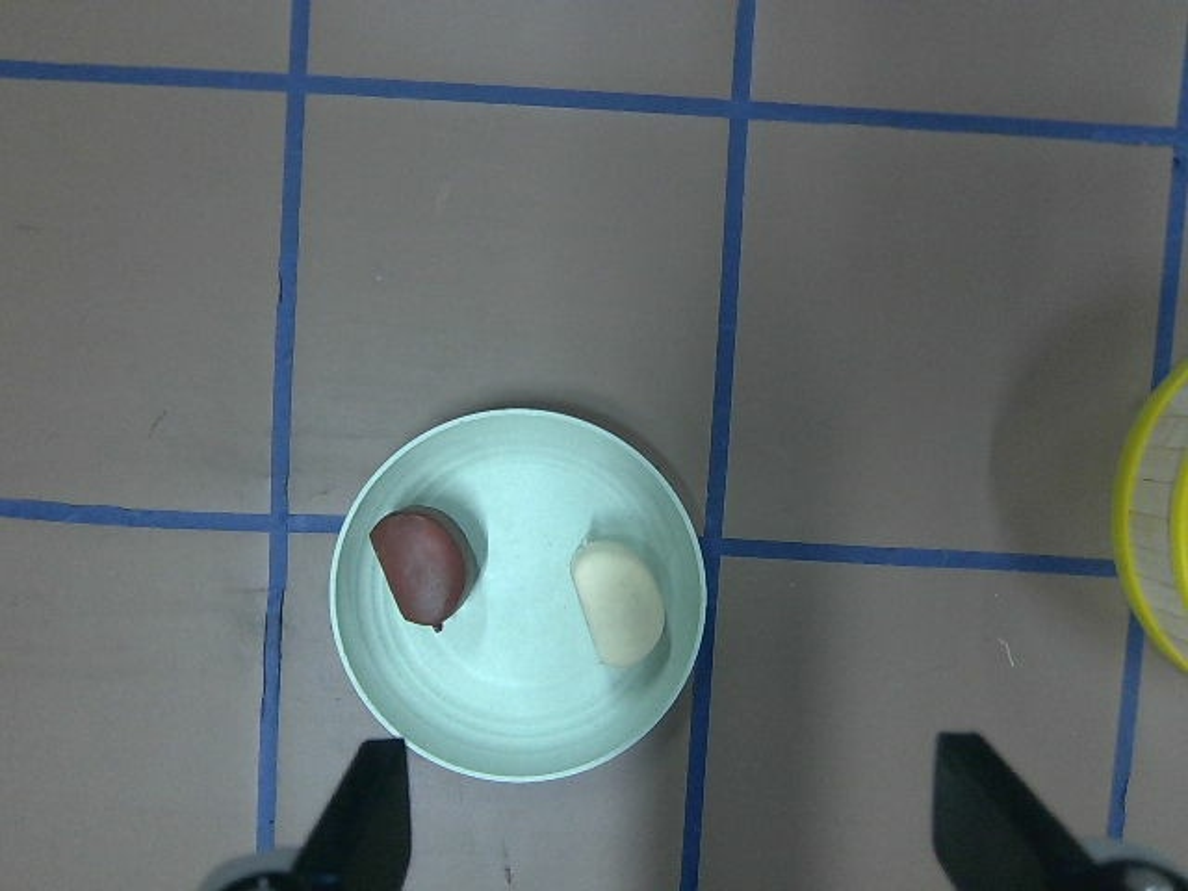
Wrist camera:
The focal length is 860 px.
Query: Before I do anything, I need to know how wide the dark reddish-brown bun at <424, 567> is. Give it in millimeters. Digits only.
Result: 45
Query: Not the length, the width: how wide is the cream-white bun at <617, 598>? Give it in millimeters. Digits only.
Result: 42
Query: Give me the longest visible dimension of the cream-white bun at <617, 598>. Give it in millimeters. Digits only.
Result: 67
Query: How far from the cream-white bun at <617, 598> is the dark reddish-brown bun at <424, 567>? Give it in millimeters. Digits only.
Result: 102
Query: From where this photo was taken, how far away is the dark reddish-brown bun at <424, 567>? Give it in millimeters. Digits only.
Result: 444
